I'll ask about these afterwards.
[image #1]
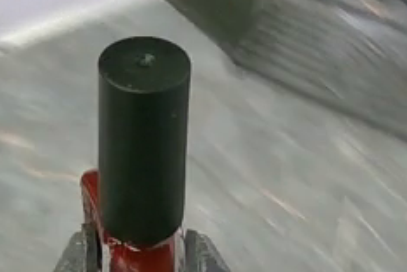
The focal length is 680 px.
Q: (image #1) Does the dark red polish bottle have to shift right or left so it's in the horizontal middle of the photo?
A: right
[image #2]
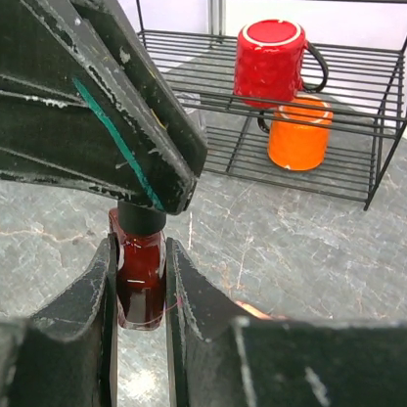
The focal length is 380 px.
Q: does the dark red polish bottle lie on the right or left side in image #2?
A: left
